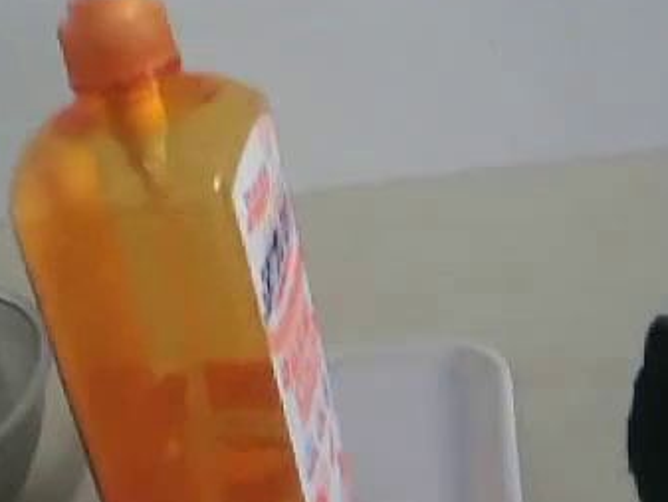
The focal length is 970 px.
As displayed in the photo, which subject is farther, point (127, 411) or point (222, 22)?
point (222, 22)

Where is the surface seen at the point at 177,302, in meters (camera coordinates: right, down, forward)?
(-0.050, 0.016, 0.311)

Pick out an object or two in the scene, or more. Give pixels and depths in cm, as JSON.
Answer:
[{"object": "orange soap bottle", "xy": [191, 326], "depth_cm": 31.6}, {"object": "white tray", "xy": [439, 487], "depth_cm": 44.5}]

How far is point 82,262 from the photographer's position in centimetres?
30.4

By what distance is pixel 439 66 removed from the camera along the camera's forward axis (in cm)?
67.0

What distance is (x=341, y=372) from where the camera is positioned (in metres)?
0.529

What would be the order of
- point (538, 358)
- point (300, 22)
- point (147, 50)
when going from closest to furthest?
point (147, 50), point (538, 358), point (300, 22)

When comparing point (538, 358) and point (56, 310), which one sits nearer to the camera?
point (56, 310)

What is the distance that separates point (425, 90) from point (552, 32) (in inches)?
3.67

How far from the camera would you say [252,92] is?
12.92 inches

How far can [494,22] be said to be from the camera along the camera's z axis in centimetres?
64.9

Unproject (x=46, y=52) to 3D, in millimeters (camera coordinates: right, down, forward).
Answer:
(-211, -144, 695)

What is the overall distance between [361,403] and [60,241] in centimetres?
23.9

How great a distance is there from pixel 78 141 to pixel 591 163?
1.580 ft

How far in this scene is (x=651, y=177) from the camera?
2.193 ft

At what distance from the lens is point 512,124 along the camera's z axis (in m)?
0.688

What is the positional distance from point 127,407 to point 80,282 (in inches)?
1.93

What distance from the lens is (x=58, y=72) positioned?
703 mm
